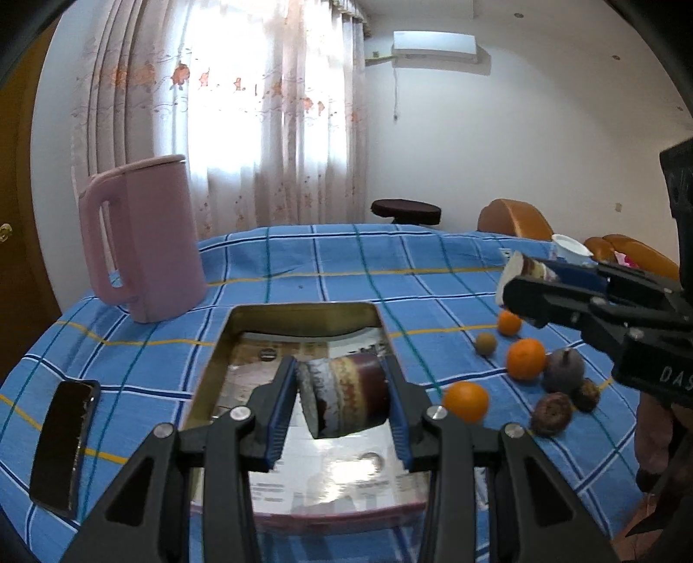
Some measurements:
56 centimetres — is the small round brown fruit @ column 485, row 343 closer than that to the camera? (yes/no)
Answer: yes
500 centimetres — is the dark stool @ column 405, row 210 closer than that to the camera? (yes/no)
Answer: yes
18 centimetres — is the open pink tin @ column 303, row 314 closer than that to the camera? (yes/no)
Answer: no
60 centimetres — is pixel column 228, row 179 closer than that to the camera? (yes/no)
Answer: no
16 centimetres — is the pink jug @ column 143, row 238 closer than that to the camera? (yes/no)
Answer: no
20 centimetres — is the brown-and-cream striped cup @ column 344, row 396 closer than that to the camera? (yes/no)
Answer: yes
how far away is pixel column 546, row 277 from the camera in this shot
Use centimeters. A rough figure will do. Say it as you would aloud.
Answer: ten centimetres
